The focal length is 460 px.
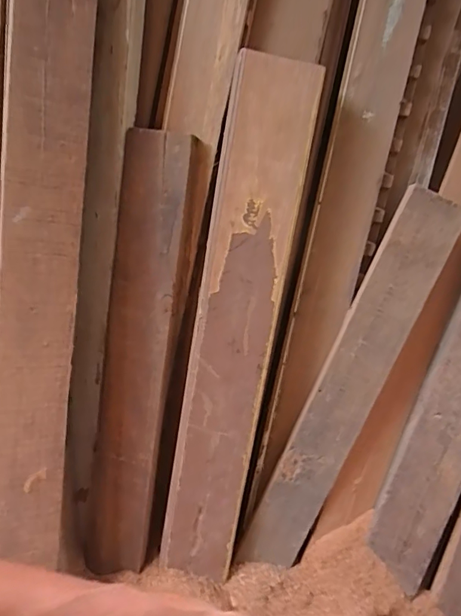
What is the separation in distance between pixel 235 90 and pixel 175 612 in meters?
0.719

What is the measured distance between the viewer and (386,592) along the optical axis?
873 millimetres

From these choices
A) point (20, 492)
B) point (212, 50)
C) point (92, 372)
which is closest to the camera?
point (20, 492)

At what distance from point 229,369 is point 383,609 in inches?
21.56

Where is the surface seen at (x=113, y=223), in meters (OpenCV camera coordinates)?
(-0.197, -0.142, 0.780)

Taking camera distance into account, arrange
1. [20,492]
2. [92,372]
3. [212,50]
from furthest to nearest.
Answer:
[92,372] → [212,50] → [20,492]

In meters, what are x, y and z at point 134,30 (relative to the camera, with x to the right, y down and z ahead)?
(-0.184, -0.532, 0.887)

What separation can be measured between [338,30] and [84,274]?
24.26 inches

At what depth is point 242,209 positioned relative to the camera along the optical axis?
73.1 cm

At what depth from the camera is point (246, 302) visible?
30.27 inches

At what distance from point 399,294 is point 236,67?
1.532ft

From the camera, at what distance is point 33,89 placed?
65.4 cm

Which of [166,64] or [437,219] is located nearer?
[437,219]

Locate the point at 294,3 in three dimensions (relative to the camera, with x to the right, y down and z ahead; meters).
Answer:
(0.108, -0.515, 0.781)

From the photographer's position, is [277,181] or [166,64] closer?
[277,181]

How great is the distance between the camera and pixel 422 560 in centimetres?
89.3

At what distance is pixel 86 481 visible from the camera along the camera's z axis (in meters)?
0.895

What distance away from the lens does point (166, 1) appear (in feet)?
2.936

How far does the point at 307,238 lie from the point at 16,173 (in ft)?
1.611

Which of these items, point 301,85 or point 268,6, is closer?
point 301,85

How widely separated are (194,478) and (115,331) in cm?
29.7

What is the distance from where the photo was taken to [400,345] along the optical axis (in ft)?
2.695

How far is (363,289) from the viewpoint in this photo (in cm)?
81.2
